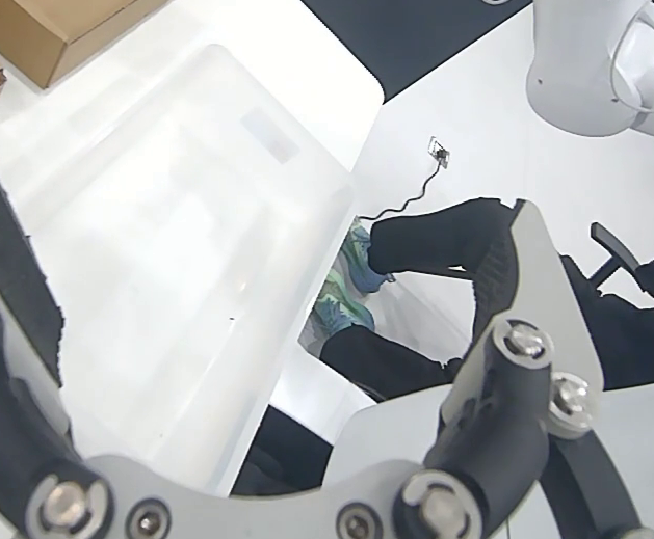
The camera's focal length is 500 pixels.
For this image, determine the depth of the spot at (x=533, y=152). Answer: 318 centimeters
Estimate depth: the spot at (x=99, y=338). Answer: 36 centimeters
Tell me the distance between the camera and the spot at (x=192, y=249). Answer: 44 centimeters
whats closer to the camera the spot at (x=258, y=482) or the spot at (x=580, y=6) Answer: The spot at (x=580, y=6)
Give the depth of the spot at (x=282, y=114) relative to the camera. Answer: 43 centimeters
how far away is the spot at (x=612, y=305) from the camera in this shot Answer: 120 centimeters
